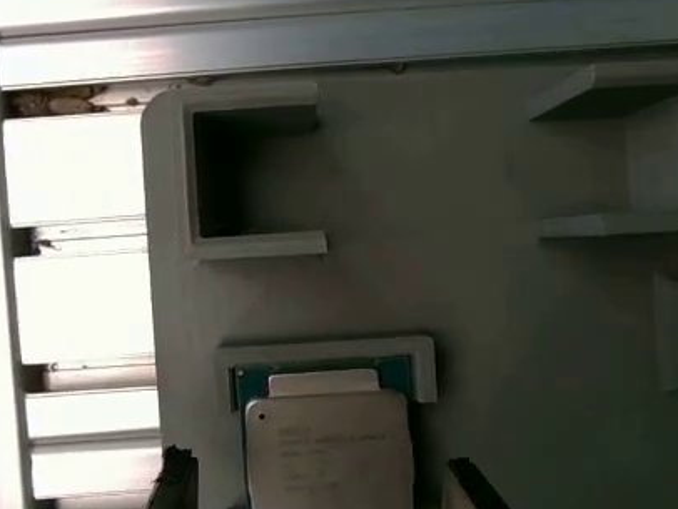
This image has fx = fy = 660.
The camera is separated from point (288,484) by 16.9 centimeters.
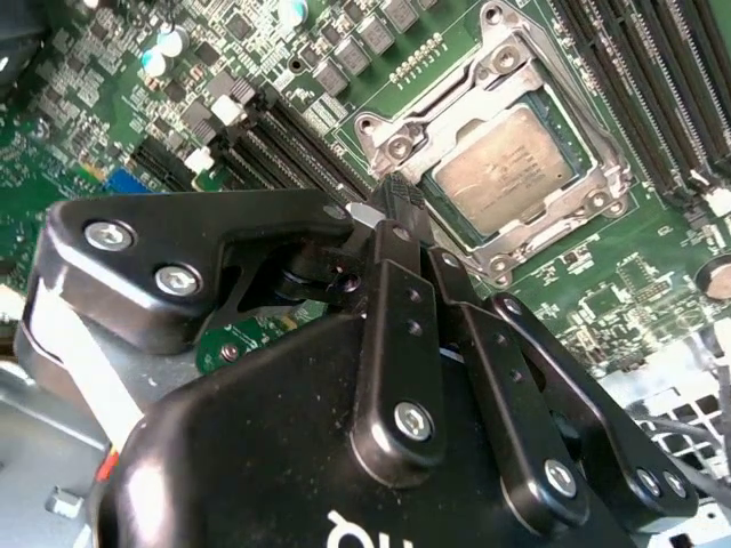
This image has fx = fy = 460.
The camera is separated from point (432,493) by 6.7 centimeters.
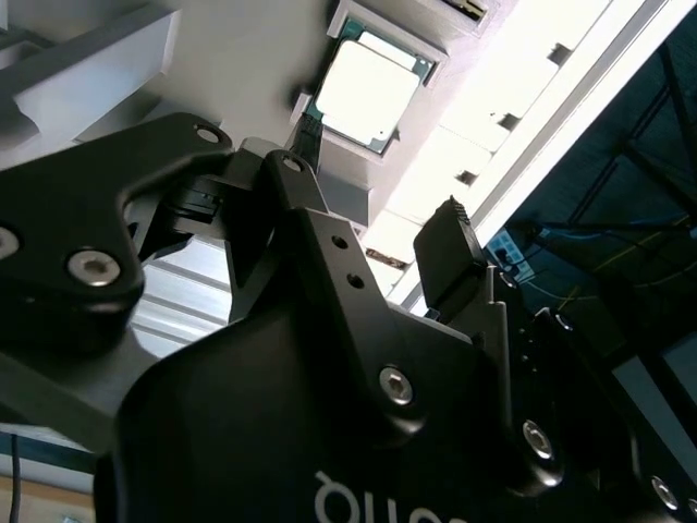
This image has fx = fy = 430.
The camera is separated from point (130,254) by 6.9 centimeters.
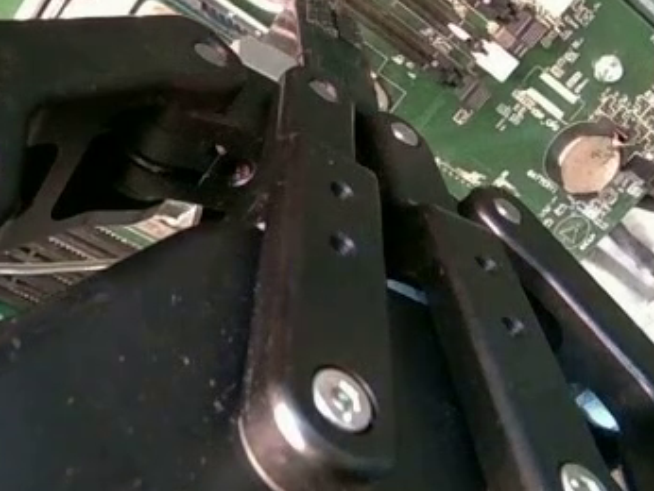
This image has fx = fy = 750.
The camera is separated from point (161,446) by 6.6 centimeters.
